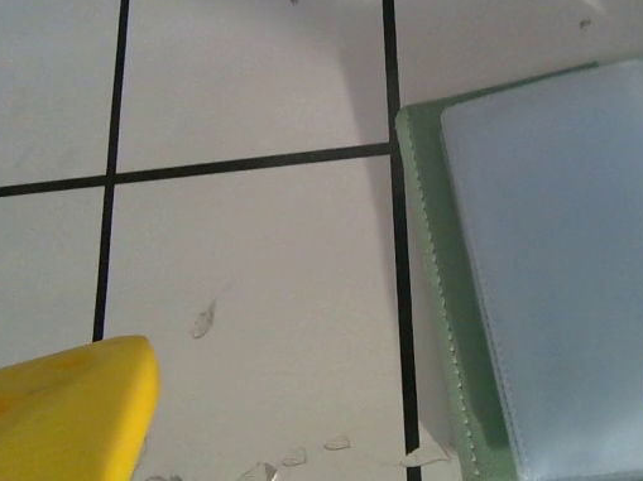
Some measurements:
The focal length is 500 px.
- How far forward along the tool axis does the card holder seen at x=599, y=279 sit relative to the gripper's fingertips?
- Something like 3.5 centimeters.
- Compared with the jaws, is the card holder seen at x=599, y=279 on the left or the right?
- Right, judging by the image.
